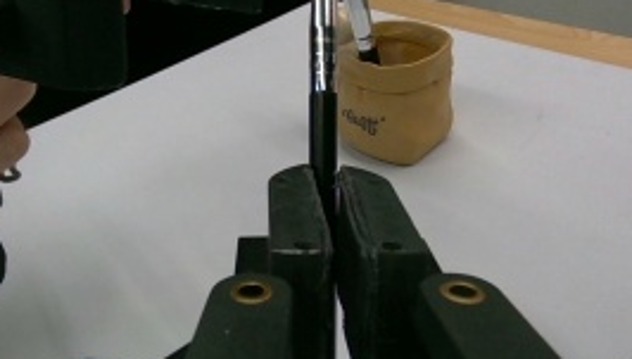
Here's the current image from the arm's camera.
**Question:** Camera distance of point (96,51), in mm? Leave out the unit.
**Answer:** 93

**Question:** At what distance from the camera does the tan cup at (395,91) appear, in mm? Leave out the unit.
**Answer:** 330

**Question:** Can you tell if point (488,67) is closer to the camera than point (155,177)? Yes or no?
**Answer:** No

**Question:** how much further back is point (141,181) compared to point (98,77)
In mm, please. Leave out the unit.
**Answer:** 300

